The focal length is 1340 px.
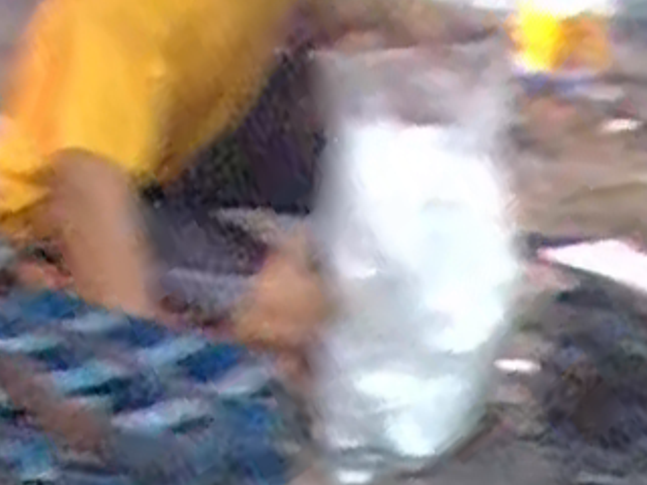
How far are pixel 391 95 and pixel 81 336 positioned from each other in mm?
584

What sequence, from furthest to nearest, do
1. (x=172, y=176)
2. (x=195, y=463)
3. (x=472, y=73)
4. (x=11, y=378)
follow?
(x=172, y=176) > (x=472, y=73) > (x=11, y=378) > (x=195, y=463)

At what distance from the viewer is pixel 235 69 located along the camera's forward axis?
1.542 m

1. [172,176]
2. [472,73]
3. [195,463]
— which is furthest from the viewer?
[172,176]

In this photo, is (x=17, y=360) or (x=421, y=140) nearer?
(x=17, y=360)

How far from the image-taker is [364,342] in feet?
4.861

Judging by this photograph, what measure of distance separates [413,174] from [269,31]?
246 millimetres

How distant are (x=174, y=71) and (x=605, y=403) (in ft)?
2.076

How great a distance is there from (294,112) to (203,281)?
9.48 inches

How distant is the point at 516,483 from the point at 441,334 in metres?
0.192

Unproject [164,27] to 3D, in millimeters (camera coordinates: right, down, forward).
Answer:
(-175, -237, 1471)

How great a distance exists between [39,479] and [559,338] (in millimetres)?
984

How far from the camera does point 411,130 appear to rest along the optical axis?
144.3 cm

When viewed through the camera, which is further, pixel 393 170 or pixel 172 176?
pixel 172 176

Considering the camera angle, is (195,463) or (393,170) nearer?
(195,463)

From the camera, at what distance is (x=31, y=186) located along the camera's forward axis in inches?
59.83

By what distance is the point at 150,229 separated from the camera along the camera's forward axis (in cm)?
163.6

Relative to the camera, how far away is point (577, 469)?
1.527 meters

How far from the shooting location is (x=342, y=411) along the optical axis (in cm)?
149.3

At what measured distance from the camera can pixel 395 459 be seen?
4.982 feet

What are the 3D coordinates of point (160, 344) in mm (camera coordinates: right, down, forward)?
(-117, 74, 961)

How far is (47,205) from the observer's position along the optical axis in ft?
5.055

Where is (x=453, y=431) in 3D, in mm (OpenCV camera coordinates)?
(152, 220, 1555)
